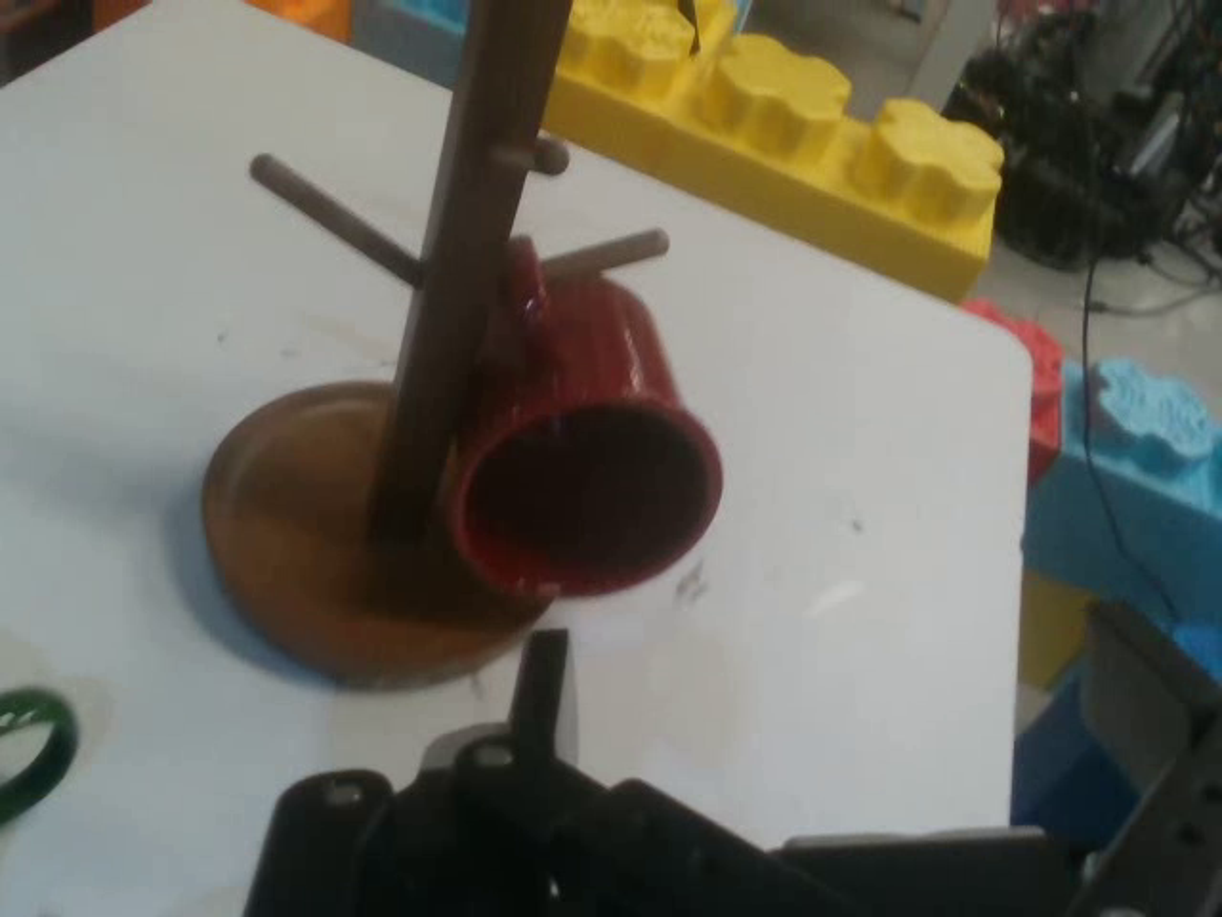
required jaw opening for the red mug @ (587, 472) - 9.1cm.
